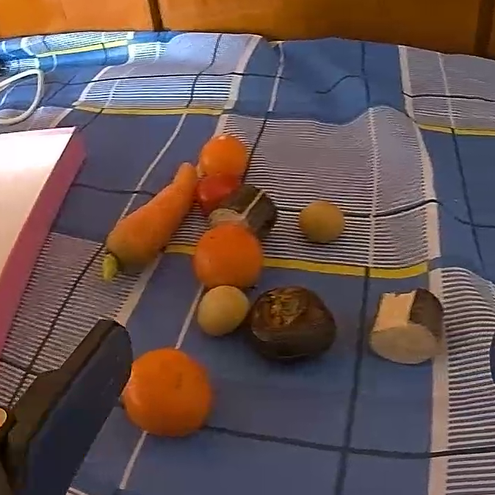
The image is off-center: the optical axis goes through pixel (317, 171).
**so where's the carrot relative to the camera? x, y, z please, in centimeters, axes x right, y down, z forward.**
-9.8, 2.4, 25.8

